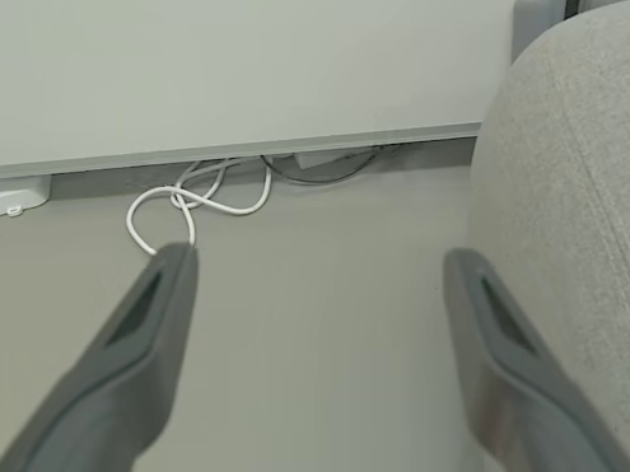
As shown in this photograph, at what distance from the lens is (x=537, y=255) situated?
0.283 metres

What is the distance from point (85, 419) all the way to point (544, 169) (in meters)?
0.275

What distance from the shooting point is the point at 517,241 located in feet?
1.005

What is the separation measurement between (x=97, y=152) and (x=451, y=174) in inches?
18.37

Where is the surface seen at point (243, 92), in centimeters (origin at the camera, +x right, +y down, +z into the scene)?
(-8.6, -17.3, 74.9)

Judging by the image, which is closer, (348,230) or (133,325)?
(133,325)

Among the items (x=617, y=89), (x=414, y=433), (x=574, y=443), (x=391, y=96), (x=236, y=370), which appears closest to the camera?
(x=574, y=443)

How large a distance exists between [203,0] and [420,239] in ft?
1.196

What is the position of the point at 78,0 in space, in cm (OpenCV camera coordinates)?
(-26.0, -25.9, 68.3)

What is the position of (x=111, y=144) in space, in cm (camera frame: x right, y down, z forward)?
(-26.5, -11.9, 81.3)

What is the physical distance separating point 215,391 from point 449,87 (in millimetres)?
433

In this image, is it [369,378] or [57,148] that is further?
[57,148]

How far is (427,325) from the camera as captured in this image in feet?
2.112

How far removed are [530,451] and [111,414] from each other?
5.0 cm

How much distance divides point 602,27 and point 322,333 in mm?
408

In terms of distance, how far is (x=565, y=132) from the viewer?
304 mm

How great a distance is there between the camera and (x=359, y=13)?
675mm

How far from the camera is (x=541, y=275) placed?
0.895 feet

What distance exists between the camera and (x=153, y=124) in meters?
0.787

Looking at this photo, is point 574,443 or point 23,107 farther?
point 23,107

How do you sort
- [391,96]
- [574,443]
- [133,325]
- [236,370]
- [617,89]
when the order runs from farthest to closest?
[391,96] → [236,370] → [617,89] → [133,325] → [574,443]

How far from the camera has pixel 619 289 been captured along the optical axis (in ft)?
0.739

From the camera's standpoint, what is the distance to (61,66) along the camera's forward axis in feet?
2.422
